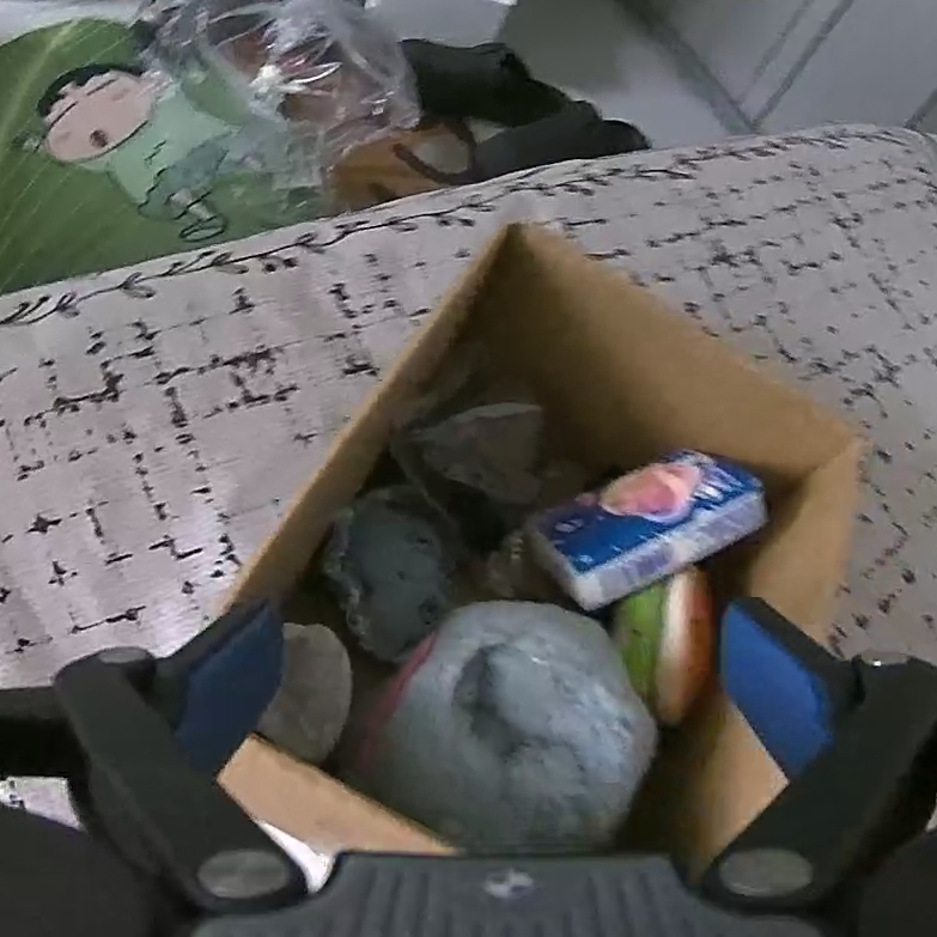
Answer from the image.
the spot where the brown cardboard box @ x=805, y=488 is: what camera-relative move (left/right, up/down, forward/back) gets the blue-white tissue pack @ x=644, y=524 there? [cm] Answer: 6.5 cm right, then 0.8 cm up, then 2.6 cm forward
Should the green-and-cream soft toy go down or up in the frame in order to reach the green cartoon pillow @ x=64, y=165? Answer: up
If a person carried the green cartoon pillow @ x=64, y=165 to the green-and-cream soft toy, would they be moving it farther from the camera or closer to the camera? Answer: closer
Imagine someone sliding the green cartoon pillow @ x=64, y=165 over to the green-and-cream soft toy. Right or left, in the image? Answer: right
